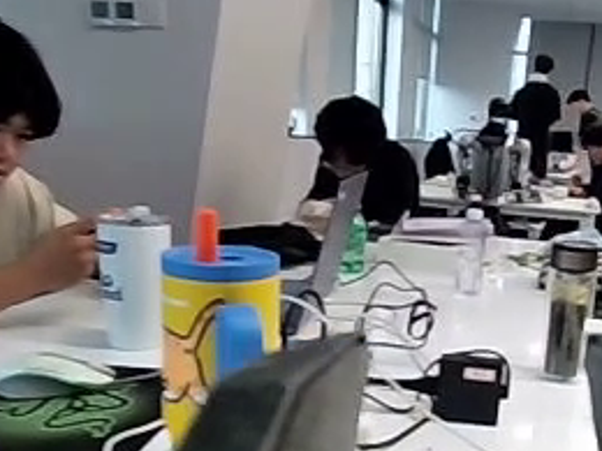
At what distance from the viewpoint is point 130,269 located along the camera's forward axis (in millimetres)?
960

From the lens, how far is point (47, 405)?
0.772 metres

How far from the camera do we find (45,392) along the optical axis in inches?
31.65

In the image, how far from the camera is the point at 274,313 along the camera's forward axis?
0.536 metres

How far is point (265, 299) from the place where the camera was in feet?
1.729

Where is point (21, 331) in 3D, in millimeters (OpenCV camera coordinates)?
(-369, 150, 1046)

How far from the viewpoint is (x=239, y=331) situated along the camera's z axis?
1.646 ft

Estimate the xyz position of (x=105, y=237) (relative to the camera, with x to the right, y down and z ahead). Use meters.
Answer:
(-0.239, 0.020, 0.965)

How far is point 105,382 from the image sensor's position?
0.832 meters

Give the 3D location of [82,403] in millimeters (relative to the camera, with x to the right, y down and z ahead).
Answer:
(-224, 189, 781)

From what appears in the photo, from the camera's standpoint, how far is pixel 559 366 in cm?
84.3

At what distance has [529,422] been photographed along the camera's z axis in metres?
0.734
